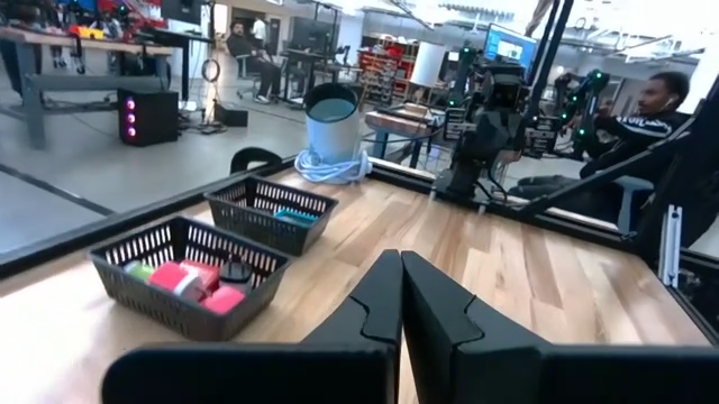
measured depth of pixel (265, 170) ... 29 in.
range to pixel (315, 319) ... 15 in.
measured depth of pixel (498, 89) ... 24 in.
farther from viewpoint pixel (197, 384) vs pixel (233, 118) ... Pixel (233, 118).
pixel (345, 18) depth from viewpoint ... 158 in.
measured distance pixel (265, 170) to pixel (197, 384) ... 29 in.
pixel (207, 42) camera distance ... 150 in.
